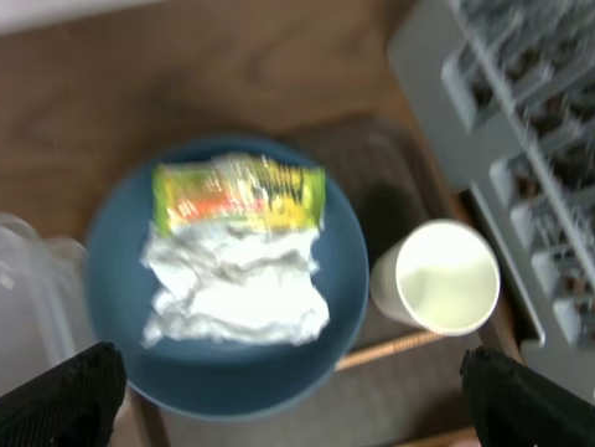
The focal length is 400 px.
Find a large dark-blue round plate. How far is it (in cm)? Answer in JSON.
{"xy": [217, 380], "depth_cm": 30.2}
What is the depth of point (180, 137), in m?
0.362
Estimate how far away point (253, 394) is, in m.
0.289
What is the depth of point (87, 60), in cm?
36.6
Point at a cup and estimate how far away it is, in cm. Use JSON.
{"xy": [434, 277], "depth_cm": 31.0}
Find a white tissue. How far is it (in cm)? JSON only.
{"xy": [238, 296], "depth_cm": 31.2}
